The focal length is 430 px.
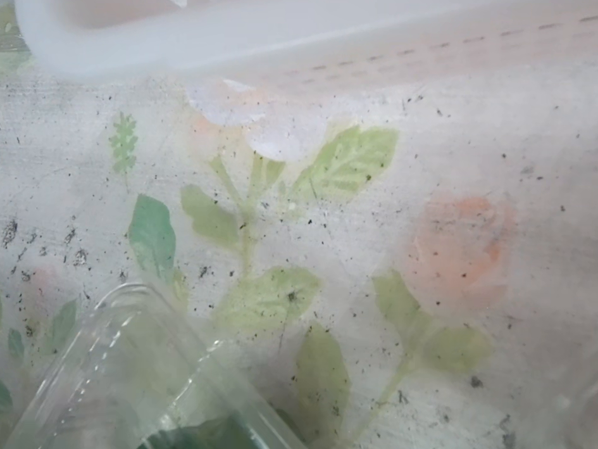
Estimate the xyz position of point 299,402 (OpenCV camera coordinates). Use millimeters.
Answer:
(1, 74, 187)

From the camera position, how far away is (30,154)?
0.30 meters

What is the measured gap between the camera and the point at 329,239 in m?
0.19

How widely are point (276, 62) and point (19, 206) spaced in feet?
0.85

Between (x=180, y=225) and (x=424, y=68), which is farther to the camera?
(x=180, y=225)

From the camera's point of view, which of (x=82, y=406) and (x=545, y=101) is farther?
(x=82, y=406)

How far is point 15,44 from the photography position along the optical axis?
0.33m

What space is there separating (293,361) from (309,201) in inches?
2.69

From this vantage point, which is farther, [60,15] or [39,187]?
[39,187]

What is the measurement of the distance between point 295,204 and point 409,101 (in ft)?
0.22

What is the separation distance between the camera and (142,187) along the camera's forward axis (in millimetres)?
249

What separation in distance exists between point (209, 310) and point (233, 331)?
0.02 metres

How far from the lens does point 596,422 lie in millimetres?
136

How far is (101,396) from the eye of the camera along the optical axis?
0.24 m

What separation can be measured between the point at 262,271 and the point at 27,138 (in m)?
0.20

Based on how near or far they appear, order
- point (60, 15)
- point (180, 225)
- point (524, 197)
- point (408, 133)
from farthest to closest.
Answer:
point (180, 225), point (408, 133), point (524, 197), point (60, 15)

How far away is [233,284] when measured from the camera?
0.21 meters

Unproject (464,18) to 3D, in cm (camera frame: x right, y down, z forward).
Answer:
(3.4, -3.8, 8.4)

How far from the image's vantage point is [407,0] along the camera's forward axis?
0.287 ft

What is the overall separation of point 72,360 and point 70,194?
0.301ft

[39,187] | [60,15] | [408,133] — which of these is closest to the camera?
[60,15]

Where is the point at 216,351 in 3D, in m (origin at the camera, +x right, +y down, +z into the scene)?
(-0.039, 0.058, 0.211)

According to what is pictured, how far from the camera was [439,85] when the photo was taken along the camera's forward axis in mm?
180
